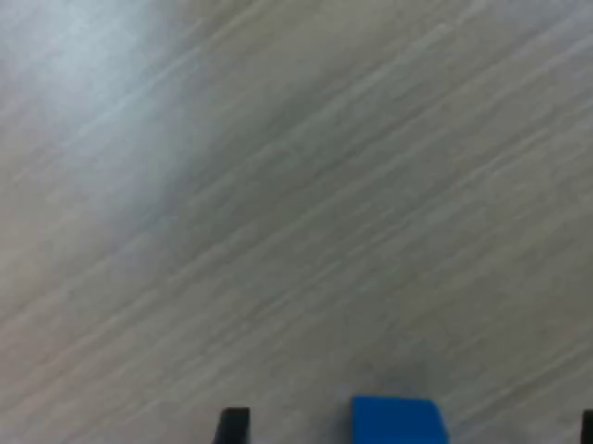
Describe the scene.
A greyish-brown surface with diagonal, wood-like streaks fills most of the view, with a soft patch of glare at the upper left. A blue block is partly visible at the bottom edge. Dark shapes that look like gripper fingertips show at the bottom and the lower right edge.
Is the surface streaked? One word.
Yes
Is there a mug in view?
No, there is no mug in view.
Depth of the blue cube near (398, 421) from the viewer?
It's roughly 6.4 inches from the lens.
